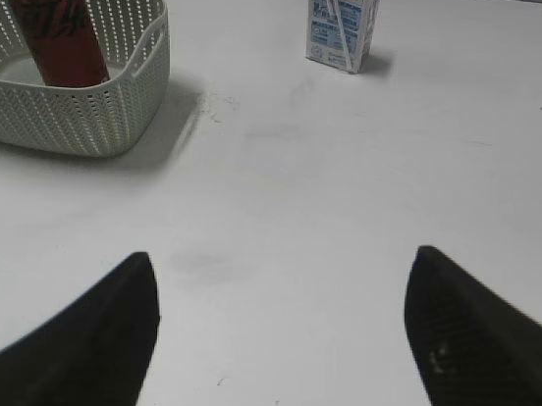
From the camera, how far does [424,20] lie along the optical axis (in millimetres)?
577

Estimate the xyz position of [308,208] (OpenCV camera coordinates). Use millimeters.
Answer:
(33, 5, 413)

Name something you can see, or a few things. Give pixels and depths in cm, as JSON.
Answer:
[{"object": "basket", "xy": [81, 118], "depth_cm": 38.8}, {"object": "cola", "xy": [58, 29], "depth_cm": 38.4}]

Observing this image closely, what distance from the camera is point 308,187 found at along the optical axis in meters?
0.427

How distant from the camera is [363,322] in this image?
1.158 ft

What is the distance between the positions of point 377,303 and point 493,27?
40.0 centimetres

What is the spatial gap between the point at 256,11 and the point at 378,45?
157 mm

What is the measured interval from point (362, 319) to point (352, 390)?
0.051 metres

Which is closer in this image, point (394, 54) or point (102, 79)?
point (102, 79)

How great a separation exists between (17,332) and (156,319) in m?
0.283

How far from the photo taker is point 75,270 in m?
0.382

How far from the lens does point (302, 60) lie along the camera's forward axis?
1.748 feet

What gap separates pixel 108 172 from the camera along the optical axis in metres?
0.439

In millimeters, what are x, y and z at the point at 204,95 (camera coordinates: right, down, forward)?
(-68, -111, 499)

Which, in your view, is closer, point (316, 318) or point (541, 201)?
point (316, 318)

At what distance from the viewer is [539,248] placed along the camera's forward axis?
387 millimetres

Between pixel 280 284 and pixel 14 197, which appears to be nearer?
pixel 280 284

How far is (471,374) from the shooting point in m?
0.088
